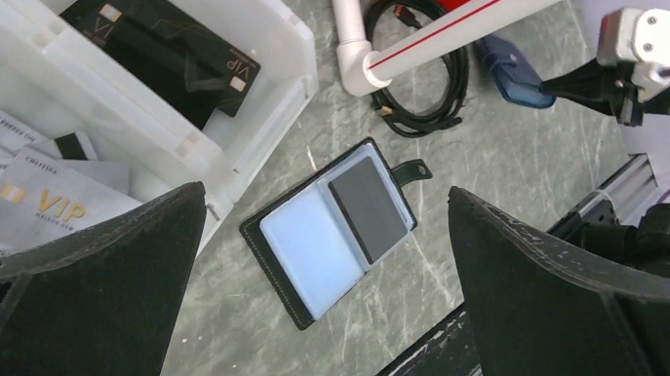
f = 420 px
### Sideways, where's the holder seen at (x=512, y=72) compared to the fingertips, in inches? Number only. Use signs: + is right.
7.7

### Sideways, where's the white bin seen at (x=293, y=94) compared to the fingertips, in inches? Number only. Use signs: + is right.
-1.3

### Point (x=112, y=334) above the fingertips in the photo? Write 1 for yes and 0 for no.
0

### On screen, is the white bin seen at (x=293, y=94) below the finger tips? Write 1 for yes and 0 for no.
0

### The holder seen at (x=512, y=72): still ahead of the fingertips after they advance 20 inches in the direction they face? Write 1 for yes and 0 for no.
0

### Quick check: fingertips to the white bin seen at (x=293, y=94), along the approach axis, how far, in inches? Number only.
6.2

